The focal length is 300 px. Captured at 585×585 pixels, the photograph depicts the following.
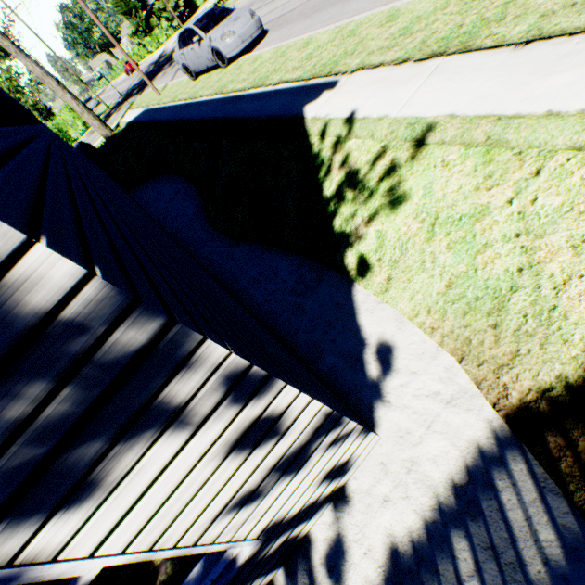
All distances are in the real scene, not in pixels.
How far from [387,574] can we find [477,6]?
6.95 m

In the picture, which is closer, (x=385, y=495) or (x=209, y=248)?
(x=385, y=495)

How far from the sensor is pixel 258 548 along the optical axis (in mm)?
2425

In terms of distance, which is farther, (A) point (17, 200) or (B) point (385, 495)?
(B) point (385, 495)

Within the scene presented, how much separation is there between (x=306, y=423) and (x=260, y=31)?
1345 cm

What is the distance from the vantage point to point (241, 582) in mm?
2511

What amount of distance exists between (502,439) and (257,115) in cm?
718

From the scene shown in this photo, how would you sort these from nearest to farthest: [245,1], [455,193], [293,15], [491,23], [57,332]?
[57,332] < [455,193] < [491,23] < [293,15] < [245,1]

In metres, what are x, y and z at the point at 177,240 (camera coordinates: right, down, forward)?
(-3.12, -1.41, 8.05)

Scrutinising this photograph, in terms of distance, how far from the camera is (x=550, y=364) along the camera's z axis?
93.8 inches

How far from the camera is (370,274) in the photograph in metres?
3.99

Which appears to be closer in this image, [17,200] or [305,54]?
[17,200]

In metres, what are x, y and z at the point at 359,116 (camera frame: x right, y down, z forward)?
(0.99, -2.60, 4.36)

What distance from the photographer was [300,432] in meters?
2.06

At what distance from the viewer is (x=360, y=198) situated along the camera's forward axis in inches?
161

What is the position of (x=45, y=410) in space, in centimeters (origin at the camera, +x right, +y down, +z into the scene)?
(-84, 40, 102)

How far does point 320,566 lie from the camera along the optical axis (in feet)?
8.97

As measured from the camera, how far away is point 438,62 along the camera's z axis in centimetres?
402

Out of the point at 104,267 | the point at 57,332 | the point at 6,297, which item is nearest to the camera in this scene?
the point at 6,297

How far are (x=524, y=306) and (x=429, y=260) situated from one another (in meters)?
1.00

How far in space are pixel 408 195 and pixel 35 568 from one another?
4.13m

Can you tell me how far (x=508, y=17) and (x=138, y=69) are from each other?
1832cm

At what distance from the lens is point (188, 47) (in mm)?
11765
